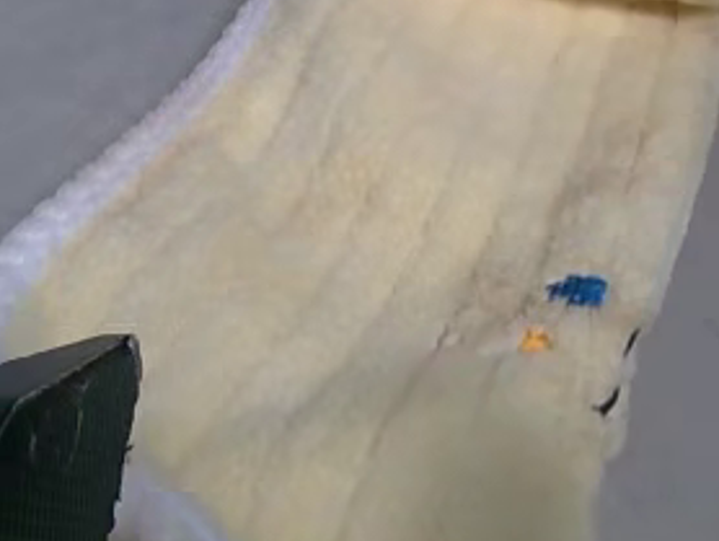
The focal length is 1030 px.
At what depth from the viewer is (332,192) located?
0.199m

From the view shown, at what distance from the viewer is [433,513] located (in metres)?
0.156

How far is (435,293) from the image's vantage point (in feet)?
0.614

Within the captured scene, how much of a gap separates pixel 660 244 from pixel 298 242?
0.251 feet

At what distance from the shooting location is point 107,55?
227 millimetres

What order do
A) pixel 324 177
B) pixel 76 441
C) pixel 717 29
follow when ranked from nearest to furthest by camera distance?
pixel 76 441 → pixel 324 177 → pixel 717 29

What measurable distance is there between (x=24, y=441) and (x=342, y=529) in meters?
0.082

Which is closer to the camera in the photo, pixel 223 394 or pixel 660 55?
pixel 223 394

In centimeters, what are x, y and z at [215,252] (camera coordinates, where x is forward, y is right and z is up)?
(18.3, -2.5, 0.3)

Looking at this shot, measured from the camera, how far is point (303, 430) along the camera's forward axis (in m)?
0.161

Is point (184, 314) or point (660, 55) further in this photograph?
point (660, 55)

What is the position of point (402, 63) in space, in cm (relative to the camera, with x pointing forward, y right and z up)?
(22.7, 1.0, 4.6)

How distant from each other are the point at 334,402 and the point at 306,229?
0.128ft

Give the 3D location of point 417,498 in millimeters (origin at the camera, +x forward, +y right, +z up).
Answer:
(157, 9, -35)

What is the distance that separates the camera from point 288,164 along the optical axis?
7.95 inches

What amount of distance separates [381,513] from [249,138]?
85mm

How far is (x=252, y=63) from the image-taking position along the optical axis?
0.219 meters

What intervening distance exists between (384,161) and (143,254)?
2.13 inches

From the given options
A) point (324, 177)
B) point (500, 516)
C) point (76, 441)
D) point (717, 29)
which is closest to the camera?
point (76, 441)

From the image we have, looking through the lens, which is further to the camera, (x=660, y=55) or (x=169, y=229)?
(x=660, y=55)

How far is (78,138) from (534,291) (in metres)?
0.097

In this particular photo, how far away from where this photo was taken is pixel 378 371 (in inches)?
6.82

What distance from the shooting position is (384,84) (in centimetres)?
22.1
